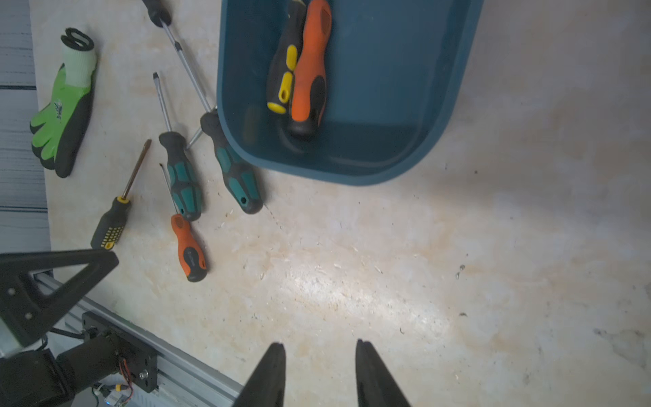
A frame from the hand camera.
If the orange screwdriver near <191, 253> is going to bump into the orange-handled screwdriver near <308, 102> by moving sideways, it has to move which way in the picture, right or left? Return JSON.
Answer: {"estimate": "right"}
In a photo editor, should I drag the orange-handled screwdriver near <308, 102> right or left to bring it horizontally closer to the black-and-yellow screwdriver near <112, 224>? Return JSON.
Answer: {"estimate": "left"}
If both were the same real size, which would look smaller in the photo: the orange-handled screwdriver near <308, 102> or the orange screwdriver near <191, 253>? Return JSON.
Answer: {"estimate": "the orange screwdriver"}
